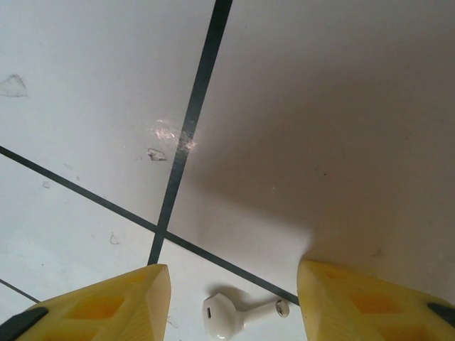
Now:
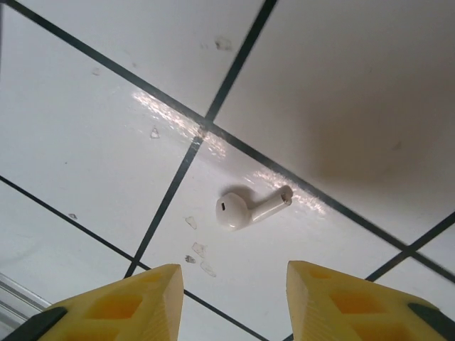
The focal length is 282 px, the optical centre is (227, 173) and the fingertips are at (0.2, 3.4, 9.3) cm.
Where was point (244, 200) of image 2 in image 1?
[233, 303]
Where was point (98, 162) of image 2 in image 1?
[71, 264]
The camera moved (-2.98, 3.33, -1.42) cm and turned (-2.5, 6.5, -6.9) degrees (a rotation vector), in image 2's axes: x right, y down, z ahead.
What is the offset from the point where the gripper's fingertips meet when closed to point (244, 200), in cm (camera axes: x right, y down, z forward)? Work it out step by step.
In image 1: (233, 303)
Lens distortion: small
With the camera's turn undone = (233, 303) rotated by (2.5, -6.5, 6.9) degrees = (186, 287)
Disparity in y = 287 - 200 = 87 px
Pixels from centre = 287 - 173 = 114 px
Depth = (focal length × move down - pixels from centre × move ahead) / disparity = (282 × 3.33 - 114 × (-1.42)) / 87 = (939.06 - (-161.88)) / 87 = 1100.94 / 87 = 12.7 cm
Right of the camera = (x - centre x) × depth / focal length = (244 - 227) × 12.7 / 282 = 0.8 cm
Down from the camera = (y - centre y) × depth / focal length = (200 - 173) × 12.7 / 282 = 1.2 cm
Offset = (right, down, depth) - fingertips = (0.8, 1.2, 12.7) - (0.2, 3.4, 9.3) = (0.6, -2.2, 3.4) cm
Would closing now pinch that exact spot? no
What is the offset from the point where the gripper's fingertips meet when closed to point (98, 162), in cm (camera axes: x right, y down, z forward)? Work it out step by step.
In image 1: (71, 264)
Lens distortion: small
With the camera's turn undone = (71, 264) rotated by (2.5, -6.5, 6.9) degrees = (19, 234)
Disparity in x = 19 - 98 = -79 px
Pixels from centre = 19 - 227 = -208 px
Depth = (focal length × move right - pixels from centre × move ahead) / disparity = (282 × (-2.98) - (-208) × (-1.42)) / (-79) = (-840.36 - 295.36) / (-79) = -1135.72 / (-79) = 14.4 cm
Right of the camera = (x - centre x) × depth / focal length = (98 - 227) × 14.4 / 282 = -6.6 cm
Down from the camera = (y - centre y) × depth / focal length = (162 - 173) × 14.4 / 282 = -0.6 cm
Offset = (right, down, depth) - fingertips = (-6.6, -0.6, 14.4) - (0.2, 3.4, 9.3) = (-6.8, -4.0, 5.1) cm
Would closing now pinch that exact spot? no
